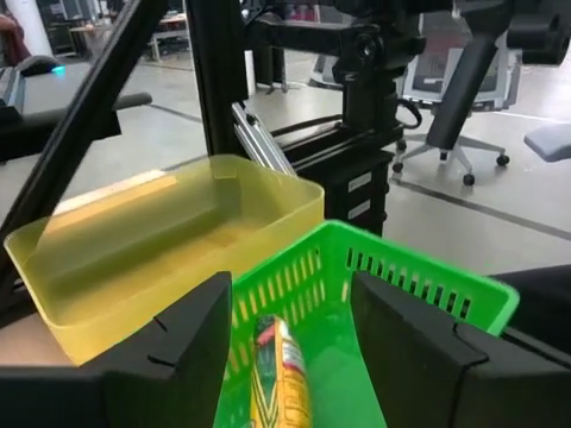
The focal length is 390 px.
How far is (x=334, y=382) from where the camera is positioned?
214 mm

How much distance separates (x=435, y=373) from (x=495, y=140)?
3.113 metres

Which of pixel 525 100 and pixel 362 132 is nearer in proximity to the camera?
pixel 362 132

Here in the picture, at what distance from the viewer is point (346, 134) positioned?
50.8 centimetres

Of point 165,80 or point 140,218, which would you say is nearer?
point 140,218

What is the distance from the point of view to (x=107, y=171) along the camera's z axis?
2.445 metres

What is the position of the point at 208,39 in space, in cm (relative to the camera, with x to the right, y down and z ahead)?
(-6.1, -13.7, 29.9)

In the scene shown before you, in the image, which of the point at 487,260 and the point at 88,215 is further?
the point at 487,260

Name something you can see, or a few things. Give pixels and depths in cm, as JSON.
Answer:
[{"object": "yellow-and-green crayon box", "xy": [280, 369], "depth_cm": 18.1}]

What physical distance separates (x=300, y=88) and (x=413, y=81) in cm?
187.7

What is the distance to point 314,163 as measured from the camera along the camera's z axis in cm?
43.6

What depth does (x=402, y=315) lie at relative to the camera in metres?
0.079

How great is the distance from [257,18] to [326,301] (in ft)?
1.588

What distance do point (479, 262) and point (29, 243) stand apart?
5.508 ft

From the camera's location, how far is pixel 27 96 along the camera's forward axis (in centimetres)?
64.0

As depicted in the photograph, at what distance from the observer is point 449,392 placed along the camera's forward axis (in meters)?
0.064

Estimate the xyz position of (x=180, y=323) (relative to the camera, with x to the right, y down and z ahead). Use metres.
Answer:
(-0.020, 0.021, 0.071)

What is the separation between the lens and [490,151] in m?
2.586
